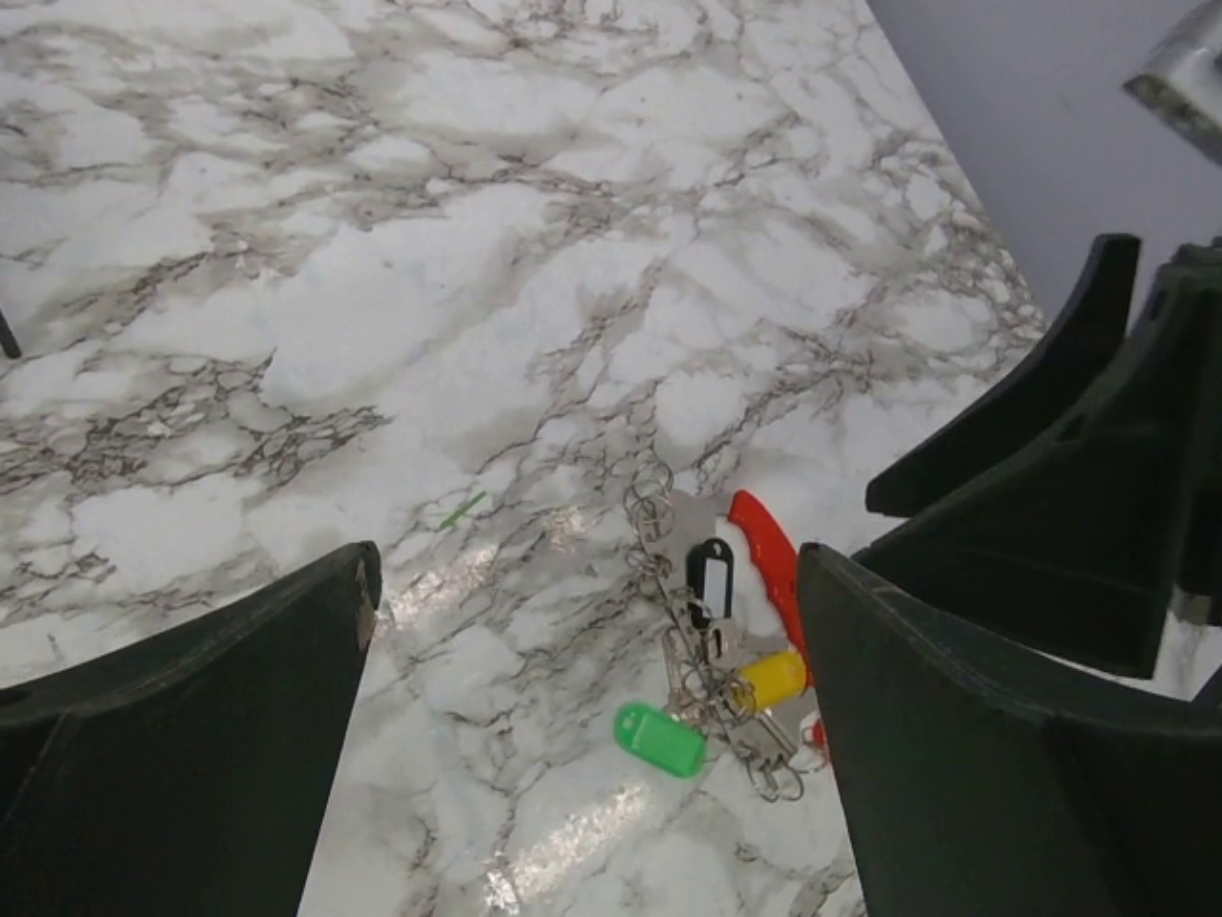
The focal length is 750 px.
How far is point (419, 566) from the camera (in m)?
0.326
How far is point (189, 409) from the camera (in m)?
0.305
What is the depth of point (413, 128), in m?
0.401
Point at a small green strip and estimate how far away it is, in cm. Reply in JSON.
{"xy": [468, 505], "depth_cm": 34.6}
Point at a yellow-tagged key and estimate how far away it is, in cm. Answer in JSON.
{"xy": [778, 677], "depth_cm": 38.0}
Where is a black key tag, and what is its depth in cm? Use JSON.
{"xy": [711, 562], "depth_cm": 38.4}
